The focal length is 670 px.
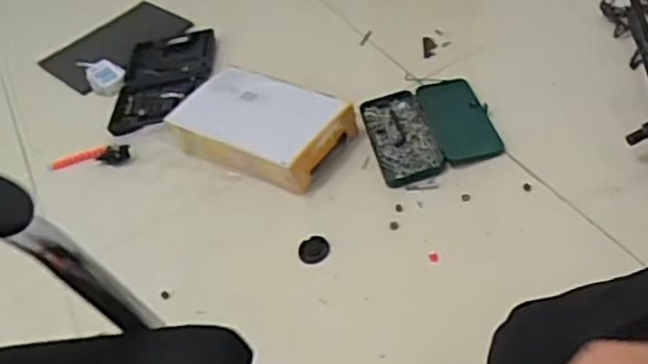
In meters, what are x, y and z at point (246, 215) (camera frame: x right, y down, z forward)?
(-0.137, 0.059, 1.290)

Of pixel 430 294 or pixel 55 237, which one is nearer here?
pixel 55 237

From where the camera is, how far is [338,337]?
1.101 m

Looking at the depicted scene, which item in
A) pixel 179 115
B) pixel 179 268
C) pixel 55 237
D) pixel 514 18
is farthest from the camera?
pixel 514 18

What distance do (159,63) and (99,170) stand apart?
0.326 m

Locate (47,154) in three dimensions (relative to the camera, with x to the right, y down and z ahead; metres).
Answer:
(-0.574, -0.063, 1.529)

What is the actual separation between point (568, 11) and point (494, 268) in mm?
765

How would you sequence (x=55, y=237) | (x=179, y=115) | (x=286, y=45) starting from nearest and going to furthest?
(x=55, y=237)
(x=179, y=115)
(x=286, y=45)

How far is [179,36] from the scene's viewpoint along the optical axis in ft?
5.620

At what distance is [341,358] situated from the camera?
1.072 m

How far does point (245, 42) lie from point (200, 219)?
90.6cm

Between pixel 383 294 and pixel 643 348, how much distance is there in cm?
84.0

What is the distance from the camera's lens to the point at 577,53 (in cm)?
142.9

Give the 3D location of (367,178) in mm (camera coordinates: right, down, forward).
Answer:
(87, -8, 1298)

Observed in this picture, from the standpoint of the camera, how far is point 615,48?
1398mm

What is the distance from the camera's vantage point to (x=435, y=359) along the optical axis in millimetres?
1014

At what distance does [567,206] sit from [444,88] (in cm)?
41.3

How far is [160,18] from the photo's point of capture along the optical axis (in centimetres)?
178.2

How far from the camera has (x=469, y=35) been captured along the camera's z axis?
1.540 meters

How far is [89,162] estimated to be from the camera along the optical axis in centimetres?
149.4

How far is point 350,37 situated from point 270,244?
833mm

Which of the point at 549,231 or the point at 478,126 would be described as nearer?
the point at 549,231

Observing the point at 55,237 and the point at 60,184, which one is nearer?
the point at 55,237
